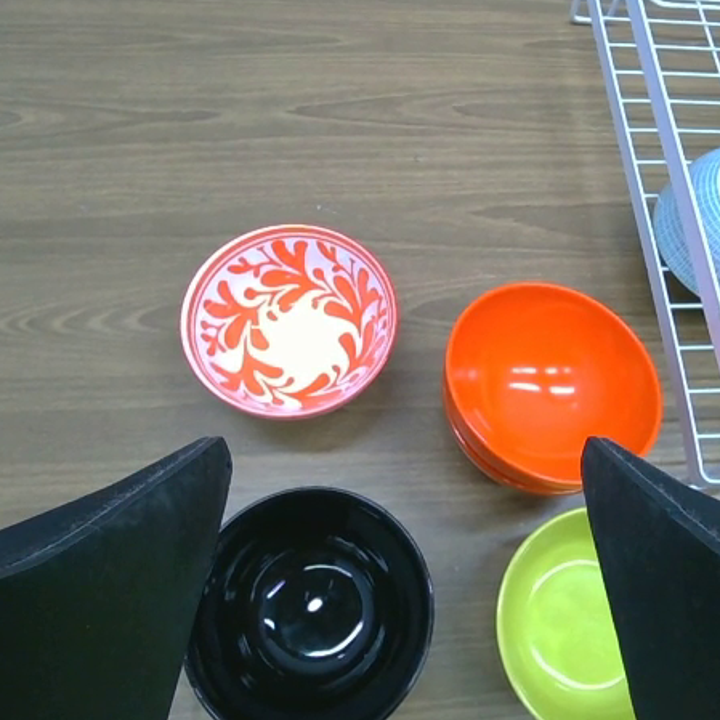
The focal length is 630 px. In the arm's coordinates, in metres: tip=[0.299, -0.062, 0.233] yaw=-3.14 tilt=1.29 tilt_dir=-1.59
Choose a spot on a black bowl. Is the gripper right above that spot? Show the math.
Black bowl: pixel (315, 622)
Going straight down, the gripper lands at: (390, 556)
Gap right in the picture ~ -0.037 m
Gap up in the picture ~ -0.029 m
Picture right, in the arm's axes = (cos(yaw), sin(yaw)) = (cos(-3.14), sin(-3.14)) = (-1.000, -0.002)
Picture up, in the arm's axes = (-sin(yaw), cos(yaw)) = (0.002, -1.000)
Move = gap right * picture right + gap up * picture up = -0.037 * (-1.000, -0.002) + (-0.029) * (0.002, -1.000) = (0.037, 0.029) m
New position = tip + move = (0.299, -0.062) + (0.037, 0.029) = (0.336, -0.033) m
Distance to move = sqrt(0.037**2 + 0.029**2) = 0.047 m
Lined up (within 0.02 m)? 0.047 >= 0.02, so no
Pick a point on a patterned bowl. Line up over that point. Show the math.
Patterned bowl: pixel (289, 311)
Going straight down, the gripper lands at: (390, 556)
Gap right in the picture ~ -0.064 m
Gap up in the picture ~ 0.146 m
Picture right, in the arm's axes = (cos(yaw), sin(yaw)) = (cos(-3.14), sin(-3.14)) = (-1.000, -0.002)
Picture up, in the arm's axes = (-sin(yaw), cos(yaw)) = (0.002, -1.000)
Move = gap right * picture right + gap up * picture up = -0.064 * (-1.000, -0.002) + 0.146 * (0.002, -1.000) = (0.064, -0.146) m
New position = tip + move = (0.299, -0.062) + (0.064, -0.146) = (0.363, -0.208) m
Distance to move = sqrt(0.064**2 + (-0.146)**2) = 0.159 m
Already lined up (within 0.02 m)? 0.159 >= 0.02, so no
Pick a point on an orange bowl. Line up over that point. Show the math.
Orange bowl: pixel (546, 371)
Going straight down, the gripper lands at: (390, 556)
Gap right in the picture ~ 0.082 m
Gap up in the picture ~ 0.098 m
Picture right, in the arm's axes = (cos(yaw), sin(yaw)) = (cos(-3.14), sin(-3.14)) = (-1.000, -0.002)
Picture up, in the arm's axes = (-sin(yaw), cos(yaw)) = (0.002, -1.000)
Move = gap right * picture right + gap up * picture up = 0.082 * (-1.000, -0.002) + 0.098 * (0.002, -1.000) = (-0.082, -0.098) m
New position = tip + move = (0.299, -0.062) + (-0.082, -0.098) = (0.217, -0.160) m
Distance to move = sqrt((-0.082)**2 + (-0.098)**2) = 0.128 m
Already lined up (within 0.02 m)? 0.128 >= 0.02, so no
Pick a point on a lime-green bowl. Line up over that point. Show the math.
Lime-green bowl: pixel (557, 632)
Going straight down, the gripper lands at: (390, 556)
Gap right in the picture ~ 0.090 m
Gap up in the picture ~ -0.034 m
Picture right, in the arm's axes = (cos(yaw), sin(yaw)) = (cos(-3.14), sin(-3.14)) = (-1.000, -0.002)
Picture up, in the arm's axes = (-sin(yaw), cos(yaw)) = (0.002, -1.000)
Move = gap right * picture right + gap up * picture up = 0.090 * (-1.000, -0.002) + (-0.034) * (0.002, -1.000) = (-0.090, 0.034) m
New position = tip + move = (0.299, -0.062) + (-0.090, 0.034) = (0.209, -0.028) m
Distance to move = sqrt((-0.090)**2 + 0.034**2) = 0.096 m
Already lined up (within 0.02 m)? 0.096 >= 0.02, so no
